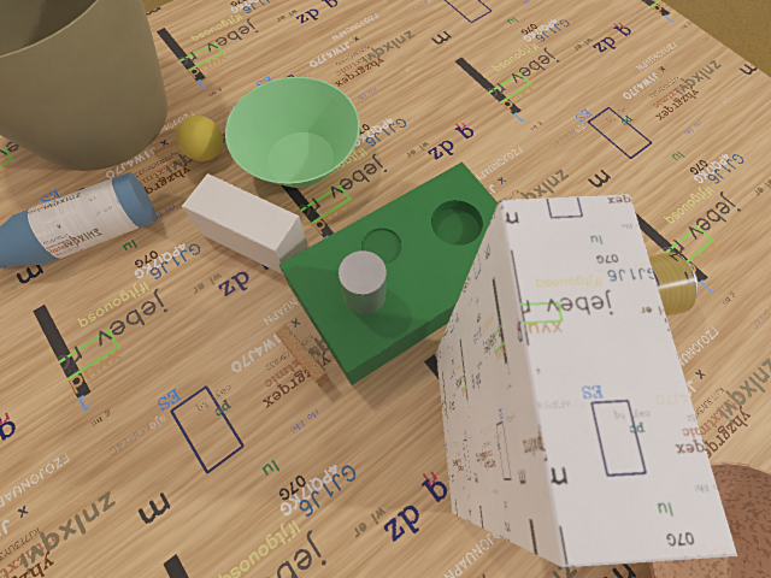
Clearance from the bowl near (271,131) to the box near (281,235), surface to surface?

2cm

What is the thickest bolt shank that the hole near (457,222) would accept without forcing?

4cm

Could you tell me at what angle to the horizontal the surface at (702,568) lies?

0 degrees

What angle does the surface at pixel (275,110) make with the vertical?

31 degrees

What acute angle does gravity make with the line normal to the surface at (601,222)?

0 degrees

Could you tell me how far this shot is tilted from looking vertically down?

22 degrees

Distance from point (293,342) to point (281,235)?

9cm

